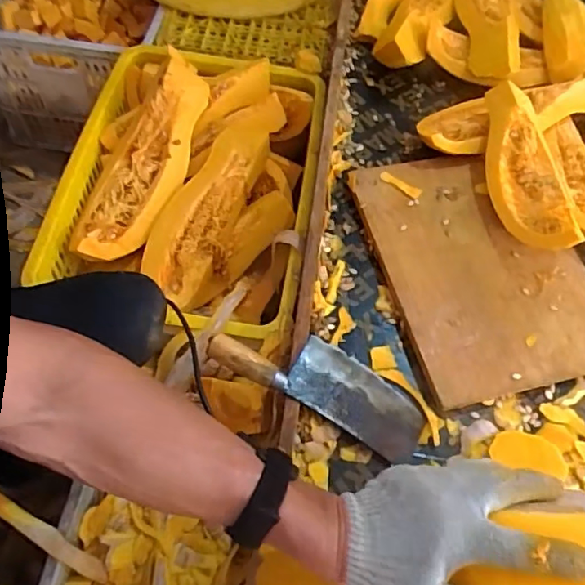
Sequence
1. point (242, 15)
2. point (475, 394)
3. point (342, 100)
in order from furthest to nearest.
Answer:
point (242, 15), point (342, 100), point (475, 394)

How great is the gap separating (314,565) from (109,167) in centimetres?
68.2

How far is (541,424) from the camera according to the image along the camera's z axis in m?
0.663

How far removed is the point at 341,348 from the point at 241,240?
0.276m

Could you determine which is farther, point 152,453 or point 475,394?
point 475,394

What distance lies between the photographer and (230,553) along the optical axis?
633 millimetres

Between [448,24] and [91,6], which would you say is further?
[91,6]

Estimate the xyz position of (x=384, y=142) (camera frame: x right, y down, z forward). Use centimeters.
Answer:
(14.8, -24.2, 88.3)

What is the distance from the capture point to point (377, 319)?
0.725 metres

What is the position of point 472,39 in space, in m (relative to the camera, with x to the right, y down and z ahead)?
(0.323, -0.453, 0.981)

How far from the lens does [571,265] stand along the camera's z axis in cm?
76.3

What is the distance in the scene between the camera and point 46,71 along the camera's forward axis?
3.424 feet

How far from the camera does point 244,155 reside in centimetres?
86.3

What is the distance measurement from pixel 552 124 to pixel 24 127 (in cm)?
103.0

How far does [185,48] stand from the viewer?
0.981m

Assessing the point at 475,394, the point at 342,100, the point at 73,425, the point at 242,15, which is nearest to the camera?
the point at 73,425

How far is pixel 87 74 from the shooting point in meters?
1.062

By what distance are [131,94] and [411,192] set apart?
0.502 meters

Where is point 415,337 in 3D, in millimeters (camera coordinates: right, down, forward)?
(155, 57, 691)

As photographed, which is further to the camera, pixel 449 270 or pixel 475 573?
pixel 449 270

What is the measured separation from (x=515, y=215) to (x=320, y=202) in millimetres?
267

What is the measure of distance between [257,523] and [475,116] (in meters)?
0.736

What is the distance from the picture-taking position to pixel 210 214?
2.736 ft
